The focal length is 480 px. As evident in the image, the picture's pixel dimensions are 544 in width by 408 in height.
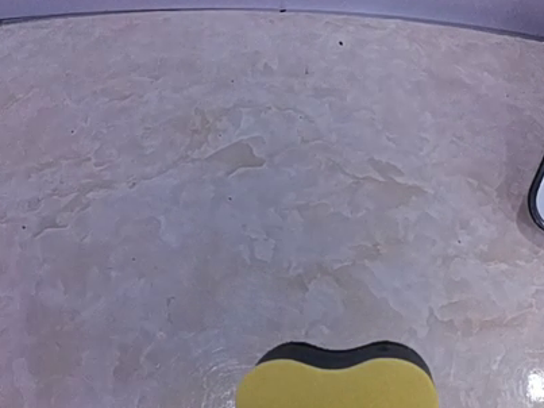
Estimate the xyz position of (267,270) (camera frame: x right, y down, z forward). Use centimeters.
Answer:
(-0.3, 4.3, 30.6)

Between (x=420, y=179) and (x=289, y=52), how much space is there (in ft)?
0.57

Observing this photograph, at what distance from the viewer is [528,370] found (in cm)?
26.6

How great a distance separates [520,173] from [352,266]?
0.567 feet

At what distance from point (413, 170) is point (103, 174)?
0.774 ft

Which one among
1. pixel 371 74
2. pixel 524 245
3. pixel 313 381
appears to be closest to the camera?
pixel 313 381

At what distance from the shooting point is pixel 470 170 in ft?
1.17

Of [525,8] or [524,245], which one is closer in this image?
[524,245]

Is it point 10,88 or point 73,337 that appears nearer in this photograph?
point 73,337

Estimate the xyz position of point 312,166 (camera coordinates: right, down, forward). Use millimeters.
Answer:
(30, -28, 353)

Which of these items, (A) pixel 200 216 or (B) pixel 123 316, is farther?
(A) pixel 200 216

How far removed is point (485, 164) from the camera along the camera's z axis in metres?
0.36

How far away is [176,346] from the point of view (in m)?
0.28

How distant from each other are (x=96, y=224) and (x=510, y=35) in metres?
0.47

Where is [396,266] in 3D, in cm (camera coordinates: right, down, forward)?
(8.2, 4.2, 30.8)

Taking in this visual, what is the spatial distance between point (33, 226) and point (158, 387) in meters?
0.15

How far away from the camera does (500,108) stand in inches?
15.65

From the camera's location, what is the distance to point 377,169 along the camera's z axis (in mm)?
353

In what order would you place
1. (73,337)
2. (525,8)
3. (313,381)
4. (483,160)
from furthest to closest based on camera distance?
(525,8)
(483,160)
(73,337)
(313,381)

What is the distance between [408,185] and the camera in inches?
13.58

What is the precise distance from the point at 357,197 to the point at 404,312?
0.09m

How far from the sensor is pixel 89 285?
0.30 meters

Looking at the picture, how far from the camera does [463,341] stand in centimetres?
27.9
